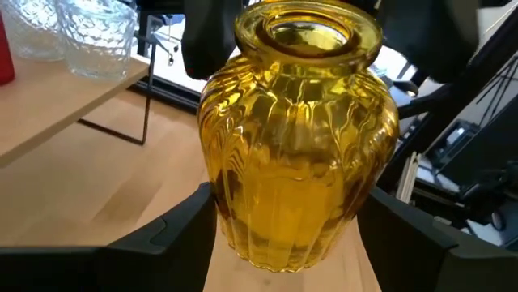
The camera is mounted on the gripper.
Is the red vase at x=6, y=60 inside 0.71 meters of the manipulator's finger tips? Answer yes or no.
Yes.
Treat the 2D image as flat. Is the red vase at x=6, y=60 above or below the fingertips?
Above.
